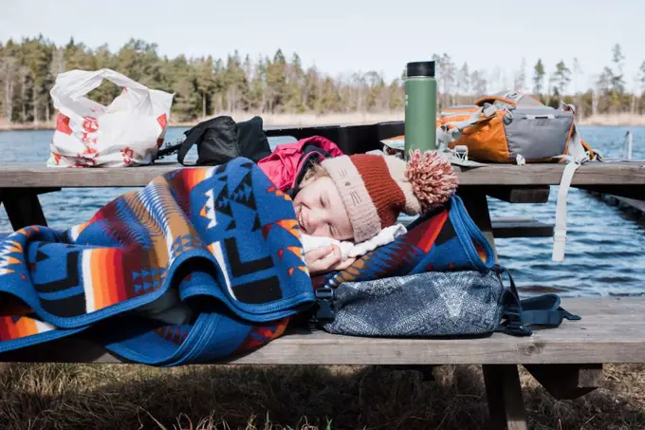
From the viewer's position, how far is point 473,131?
2.89 metres

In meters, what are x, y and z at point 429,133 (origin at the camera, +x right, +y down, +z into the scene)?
(0.42, -0.32, 2.79)

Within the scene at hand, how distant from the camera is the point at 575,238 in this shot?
30.7 ft

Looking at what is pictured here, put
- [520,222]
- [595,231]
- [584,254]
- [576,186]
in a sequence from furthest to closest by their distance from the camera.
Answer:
[595,231], [584,254], [520,222], [576,186]

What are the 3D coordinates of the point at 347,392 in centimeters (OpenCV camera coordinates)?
(11, 75, 304)

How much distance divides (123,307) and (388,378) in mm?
1758

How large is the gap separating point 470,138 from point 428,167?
1088 mm

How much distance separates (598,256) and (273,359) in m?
7.25

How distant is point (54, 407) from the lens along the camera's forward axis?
271 centimetres

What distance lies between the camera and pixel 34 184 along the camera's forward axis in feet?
9.53

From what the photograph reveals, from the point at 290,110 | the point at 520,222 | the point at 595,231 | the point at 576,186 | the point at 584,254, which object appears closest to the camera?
the point at 576,186

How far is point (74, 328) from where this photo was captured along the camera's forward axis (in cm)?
163

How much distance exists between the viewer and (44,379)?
290cm

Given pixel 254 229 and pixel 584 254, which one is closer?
pixel 254 229

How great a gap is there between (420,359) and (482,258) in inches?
13.2

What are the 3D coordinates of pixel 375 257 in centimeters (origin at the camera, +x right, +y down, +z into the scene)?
(14, 11, 185)

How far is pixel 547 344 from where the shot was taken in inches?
68.4

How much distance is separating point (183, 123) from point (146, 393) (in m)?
64.5

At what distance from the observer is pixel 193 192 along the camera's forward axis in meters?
1.92

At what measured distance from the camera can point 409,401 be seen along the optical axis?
2.87 meters

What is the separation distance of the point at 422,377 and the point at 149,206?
1610 mm

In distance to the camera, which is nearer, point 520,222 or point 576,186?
point 576,186

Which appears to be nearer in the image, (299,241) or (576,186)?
(299,241)
